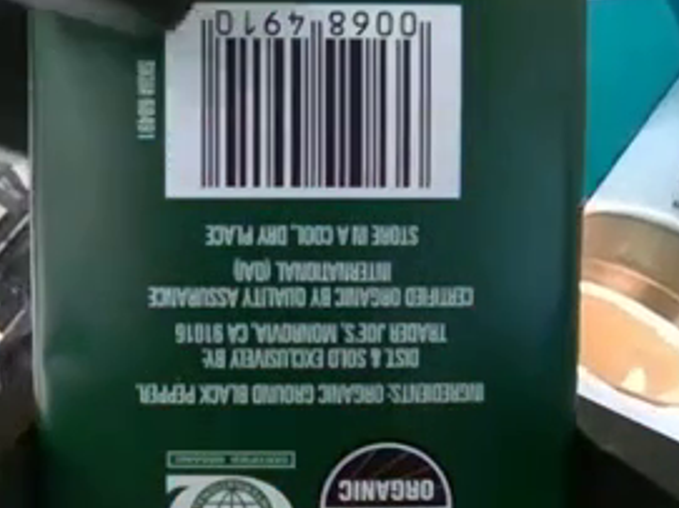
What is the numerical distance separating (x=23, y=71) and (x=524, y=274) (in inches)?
3.92

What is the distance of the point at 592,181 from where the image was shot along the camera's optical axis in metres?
0.28

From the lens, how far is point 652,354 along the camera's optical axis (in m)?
0.23

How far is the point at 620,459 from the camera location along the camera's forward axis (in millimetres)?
82

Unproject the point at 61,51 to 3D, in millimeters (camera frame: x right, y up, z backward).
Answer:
(-27, 20, -77)

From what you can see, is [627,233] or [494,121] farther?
[627,233]

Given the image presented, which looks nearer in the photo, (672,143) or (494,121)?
(494,121)

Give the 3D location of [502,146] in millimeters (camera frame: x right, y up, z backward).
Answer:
(15, 11, -83)

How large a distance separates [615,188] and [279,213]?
176mm

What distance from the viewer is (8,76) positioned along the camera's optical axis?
0.14 metres

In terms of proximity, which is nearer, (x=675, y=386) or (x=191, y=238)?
(x=191, y=238)

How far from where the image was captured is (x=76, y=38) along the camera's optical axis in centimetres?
7.7

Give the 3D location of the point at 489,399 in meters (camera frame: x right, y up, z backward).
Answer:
(0.015, -0.014, -0.084)

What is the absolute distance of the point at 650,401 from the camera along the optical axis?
0.25m

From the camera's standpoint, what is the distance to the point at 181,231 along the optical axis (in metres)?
0.08

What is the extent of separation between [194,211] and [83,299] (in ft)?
0.05

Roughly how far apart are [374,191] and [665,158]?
0.575ft

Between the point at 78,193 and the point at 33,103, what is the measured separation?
0.033 ft

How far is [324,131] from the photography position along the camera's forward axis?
0.261ft

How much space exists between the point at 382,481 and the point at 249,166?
34 mm

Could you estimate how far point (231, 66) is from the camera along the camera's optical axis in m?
0.08
